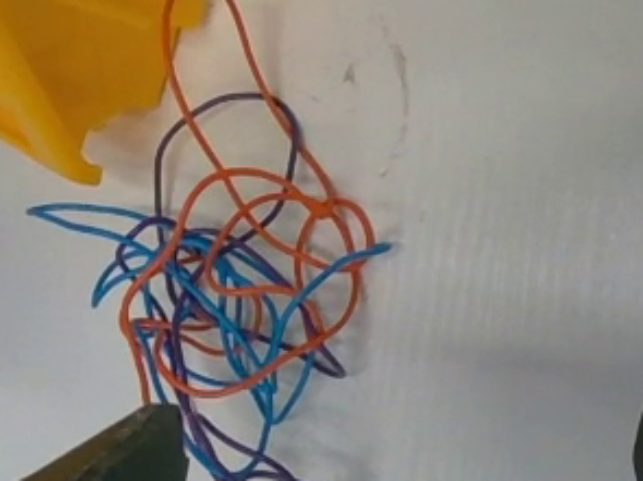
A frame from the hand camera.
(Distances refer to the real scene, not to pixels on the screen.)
(1) Checking: how far is the spot at pixel (561, 194) from the spot at pixel (443, 360)?
Solution: ~2.1in
(2) Checking: how far is the spot at pixel (173, 349) from the spot at pixel (345, 240)?
Solution: ~2.4in
(3) Checking: how far is the spot at pixel (537, 257) from the spot at pixel (11, 131)?
Solution: ~6.4in
